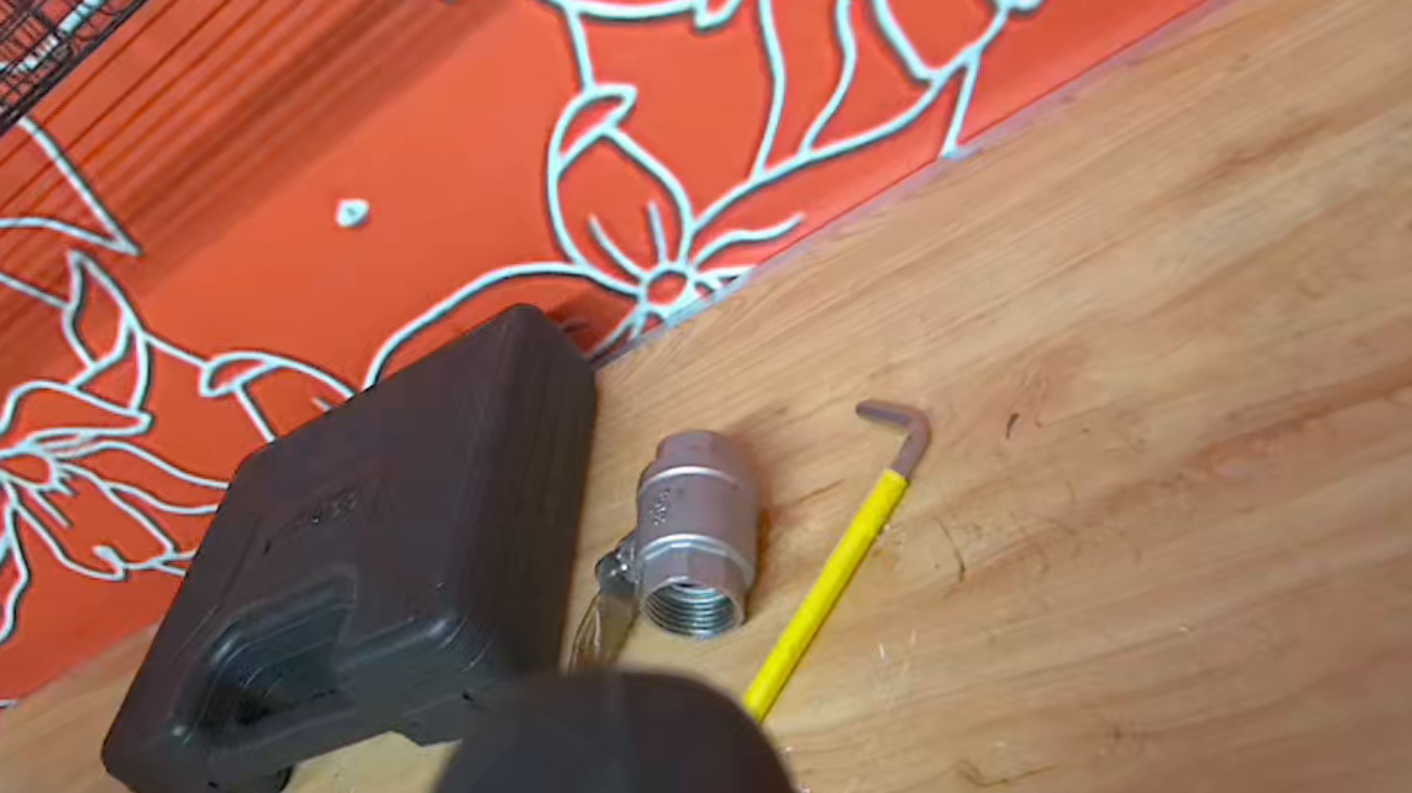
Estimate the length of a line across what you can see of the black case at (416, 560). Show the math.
Real size ≈ 25.7 cm
Endpoints: (107, 737), (586, 464)
Size in pixels = √((586 - 107)² + (737 - 464)²) = 551 px
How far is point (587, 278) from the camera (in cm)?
54.9
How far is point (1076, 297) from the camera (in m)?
0.361
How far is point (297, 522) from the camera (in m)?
0.490
